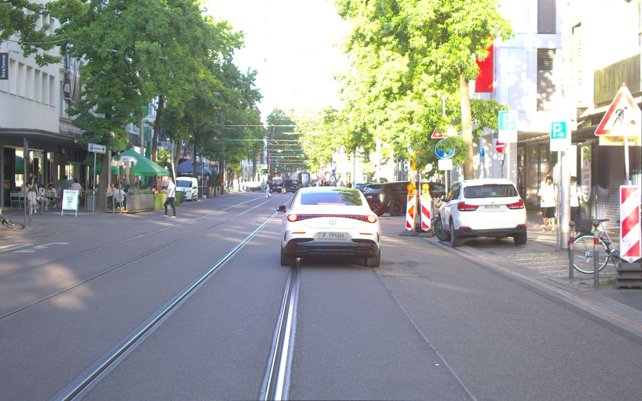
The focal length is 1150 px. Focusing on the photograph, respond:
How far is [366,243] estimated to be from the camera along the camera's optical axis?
1984 centimetres

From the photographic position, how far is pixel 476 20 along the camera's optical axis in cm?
3415

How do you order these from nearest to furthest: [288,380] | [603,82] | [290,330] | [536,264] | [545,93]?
[288,380] < [290,330] < [536,264] < [603,82] < [545,93]

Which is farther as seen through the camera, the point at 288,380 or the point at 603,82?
the point at 603,82

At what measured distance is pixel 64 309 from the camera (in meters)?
13.6

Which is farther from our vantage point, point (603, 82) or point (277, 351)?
point (603, 82)

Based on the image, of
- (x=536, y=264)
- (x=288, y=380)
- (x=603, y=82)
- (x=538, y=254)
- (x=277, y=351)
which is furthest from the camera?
(x=603, y=82)

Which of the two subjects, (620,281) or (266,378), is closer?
(266,378)

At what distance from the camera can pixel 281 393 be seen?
334 inches

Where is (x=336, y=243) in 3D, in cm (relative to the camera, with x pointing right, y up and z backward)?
(30, -82, -1983)

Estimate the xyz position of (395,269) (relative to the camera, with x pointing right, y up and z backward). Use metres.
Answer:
(1.39, -1.31, -20.65)

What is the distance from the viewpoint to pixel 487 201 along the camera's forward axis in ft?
94.7

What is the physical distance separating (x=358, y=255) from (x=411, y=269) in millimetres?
1384

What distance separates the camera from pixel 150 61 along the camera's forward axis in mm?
51966

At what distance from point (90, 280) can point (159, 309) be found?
434cm

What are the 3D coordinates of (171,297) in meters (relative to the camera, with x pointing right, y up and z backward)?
(-1.96, -1.33, -15.19)

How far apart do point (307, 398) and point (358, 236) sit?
11.5 m

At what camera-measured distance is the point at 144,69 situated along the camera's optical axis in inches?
2184

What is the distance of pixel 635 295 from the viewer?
1595 centimetres

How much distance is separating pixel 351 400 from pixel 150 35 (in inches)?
1984

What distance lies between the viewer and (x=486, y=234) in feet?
96.3

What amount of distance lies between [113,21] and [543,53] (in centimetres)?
1996

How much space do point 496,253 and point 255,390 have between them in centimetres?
1842
